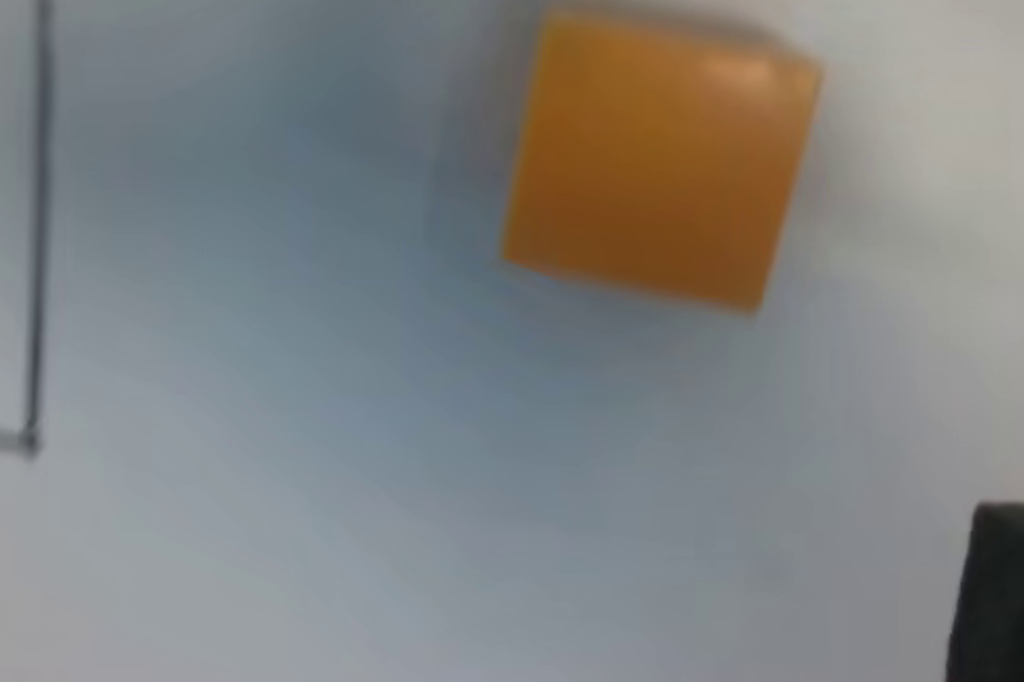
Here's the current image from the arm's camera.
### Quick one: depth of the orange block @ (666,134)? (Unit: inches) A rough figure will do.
Roughly 8 in.

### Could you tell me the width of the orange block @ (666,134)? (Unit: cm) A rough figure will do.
That'd be about 4 cm.

